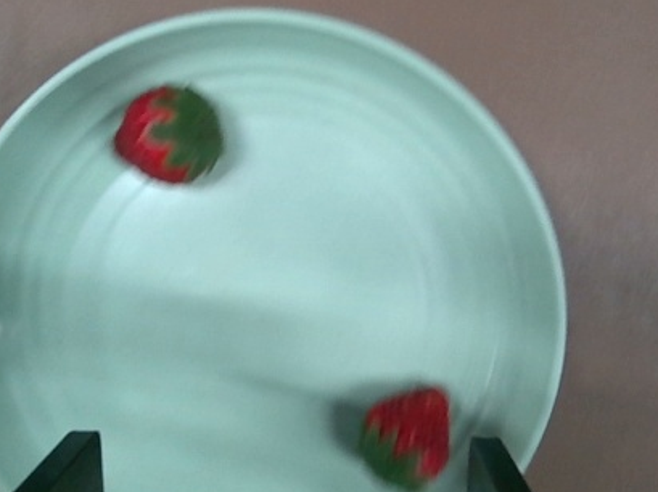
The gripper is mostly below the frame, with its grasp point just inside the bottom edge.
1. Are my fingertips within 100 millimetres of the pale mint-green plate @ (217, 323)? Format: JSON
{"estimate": true}
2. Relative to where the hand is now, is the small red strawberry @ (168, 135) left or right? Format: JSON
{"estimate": "left"}
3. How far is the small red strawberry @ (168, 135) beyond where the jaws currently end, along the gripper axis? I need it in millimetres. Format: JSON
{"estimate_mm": 28}
